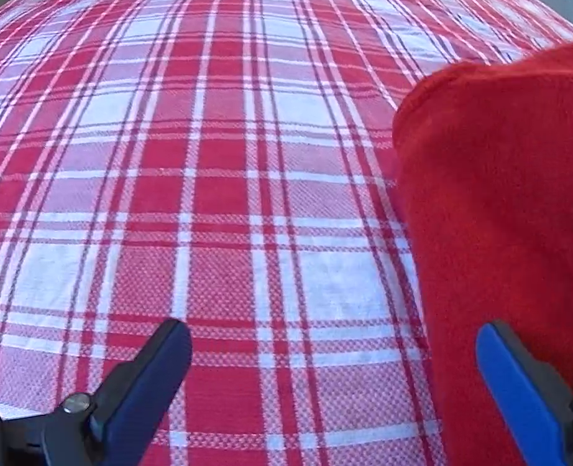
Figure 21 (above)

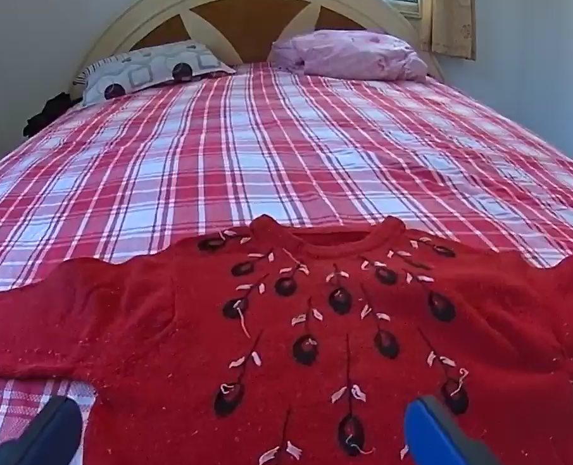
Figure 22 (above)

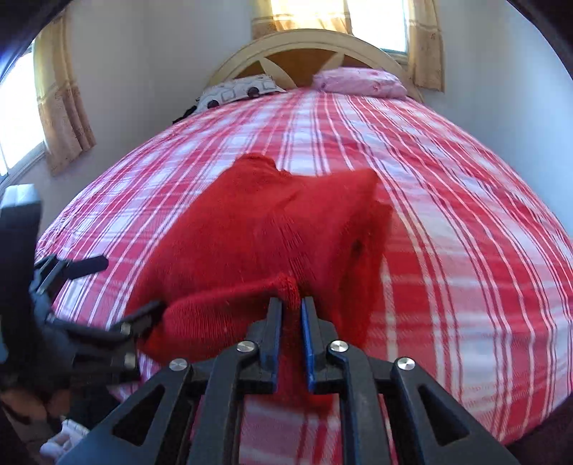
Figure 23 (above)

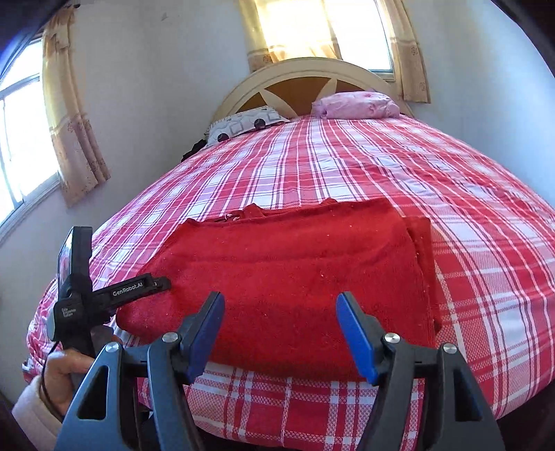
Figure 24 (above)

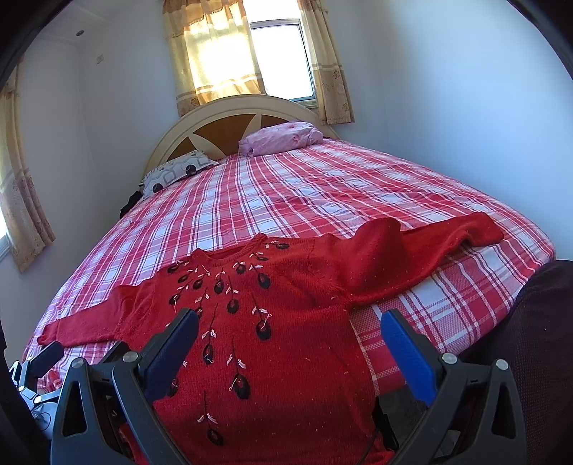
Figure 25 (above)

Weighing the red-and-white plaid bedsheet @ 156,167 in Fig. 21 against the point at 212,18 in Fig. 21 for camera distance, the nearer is the red-and-white plaid bedsheet @ 156,167 in Fig. 21.
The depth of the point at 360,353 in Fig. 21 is 16.0 cm.
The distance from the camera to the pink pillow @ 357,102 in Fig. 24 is 112.8 cm.
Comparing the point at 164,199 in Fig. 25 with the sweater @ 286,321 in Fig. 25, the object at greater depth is the point at 164,199 in Fig. 25.
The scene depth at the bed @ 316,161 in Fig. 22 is 59.2 cm.
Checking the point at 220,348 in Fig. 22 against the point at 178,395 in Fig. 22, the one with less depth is the point at 178,395 in Fig. 22.
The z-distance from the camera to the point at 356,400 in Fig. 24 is 12.5 cm.
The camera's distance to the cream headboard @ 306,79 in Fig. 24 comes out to 139.9 cm.
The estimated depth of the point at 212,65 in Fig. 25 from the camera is 136.4 cm.
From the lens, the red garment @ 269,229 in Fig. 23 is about 15.2 cm away.
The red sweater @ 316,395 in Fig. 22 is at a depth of 23.3 cm.
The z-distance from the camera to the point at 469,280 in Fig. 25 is 25.5 cm.
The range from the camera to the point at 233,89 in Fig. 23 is 115.0 cm.
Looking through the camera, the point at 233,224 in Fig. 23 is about 17.0 cm away.
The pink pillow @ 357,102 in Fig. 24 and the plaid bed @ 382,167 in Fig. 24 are 101.6 cm apart.
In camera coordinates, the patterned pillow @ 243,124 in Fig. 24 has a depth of 133.1 cm.
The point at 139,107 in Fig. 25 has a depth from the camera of 137.0 cm.
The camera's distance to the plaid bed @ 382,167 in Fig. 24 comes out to 46.3 cm.
